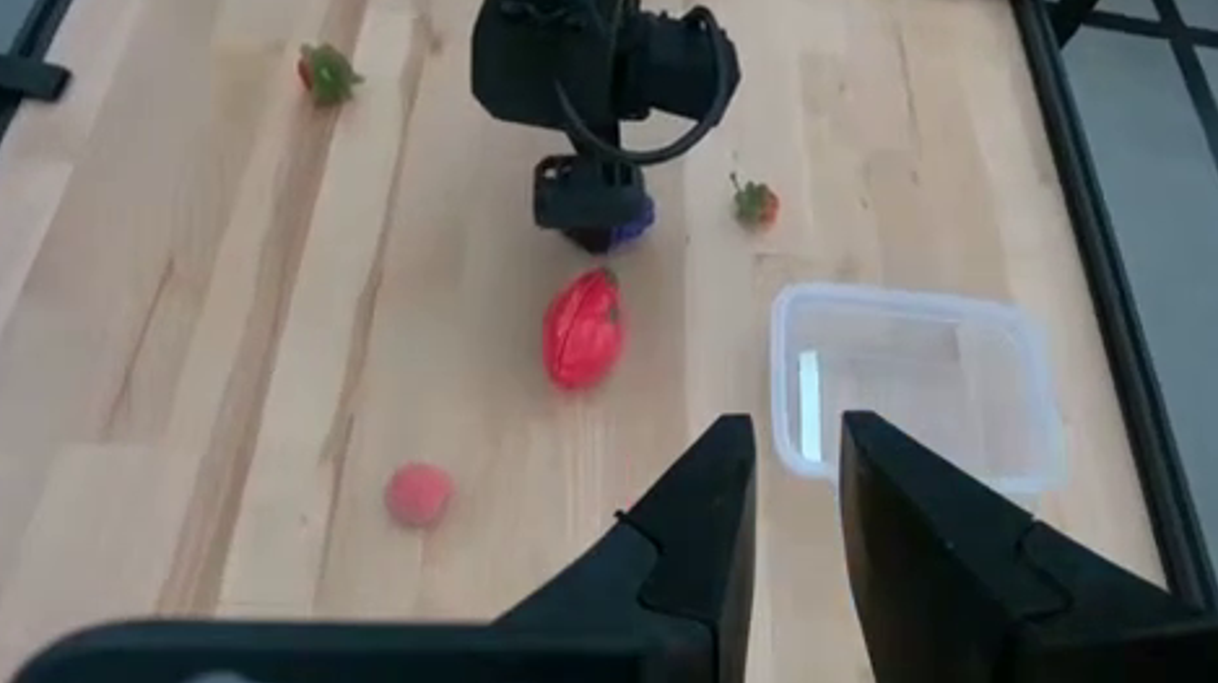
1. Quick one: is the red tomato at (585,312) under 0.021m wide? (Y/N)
N.
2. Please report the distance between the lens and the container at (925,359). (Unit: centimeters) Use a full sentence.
From the lens, the container at (925,359) is about 56.1cm away.
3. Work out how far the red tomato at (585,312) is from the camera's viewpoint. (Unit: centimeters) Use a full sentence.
The red tomato at (585,312) lies at roughly 47.8cm from the camera.
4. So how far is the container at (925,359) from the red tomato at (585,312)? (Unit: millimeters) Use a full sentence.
The actual distance between the container at (925,359) and the red tomato at (585,312) is close to 232mm.
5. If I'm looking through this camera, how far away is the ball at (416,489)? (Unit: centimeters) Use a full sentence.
The camera sees the ball at (416,489) at a depth of 44.5cm.
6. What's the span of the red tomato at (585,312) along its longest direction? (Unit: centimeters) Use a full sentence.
From one end to the other, the red tomato at (585,312) is roughly 6.3cm.
